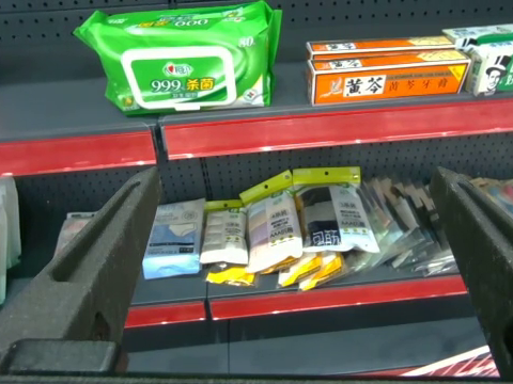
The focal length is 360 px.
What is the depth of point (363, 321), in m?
1.068
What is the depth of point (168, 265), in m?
0.735
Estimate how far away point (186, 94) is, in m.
0.400
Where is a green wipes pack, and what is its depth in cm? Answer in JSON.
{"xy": [183, 59], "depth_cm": 36.7}
